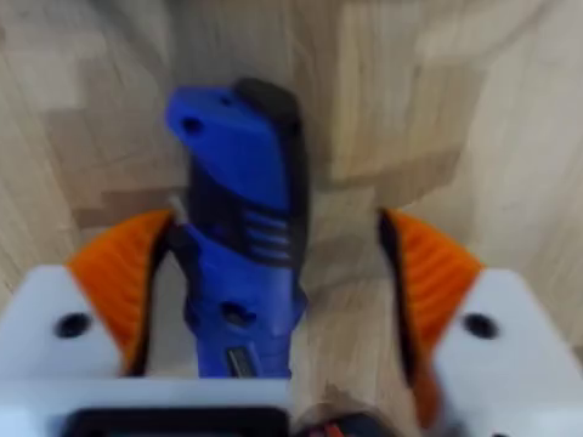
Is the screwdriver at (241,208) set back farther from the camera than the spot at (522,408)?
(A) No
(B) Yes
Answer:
(B)
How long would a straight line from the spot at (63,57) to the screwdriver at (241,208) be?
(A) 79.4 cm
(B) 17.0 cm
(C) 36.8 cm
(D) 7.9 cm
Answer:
(D)
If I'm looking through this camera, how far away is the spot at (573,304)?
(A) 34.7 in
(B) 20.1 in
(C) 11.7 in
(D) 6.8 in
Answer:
(C)
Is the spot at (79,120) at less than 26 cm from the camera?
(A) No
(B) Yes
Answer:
(B)
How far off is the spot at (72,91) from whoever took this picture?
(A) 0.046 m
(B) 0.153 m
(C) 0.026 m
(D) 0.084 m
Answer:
(B)
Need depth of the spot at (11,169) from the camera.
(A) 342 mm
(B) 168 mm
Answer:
(B)
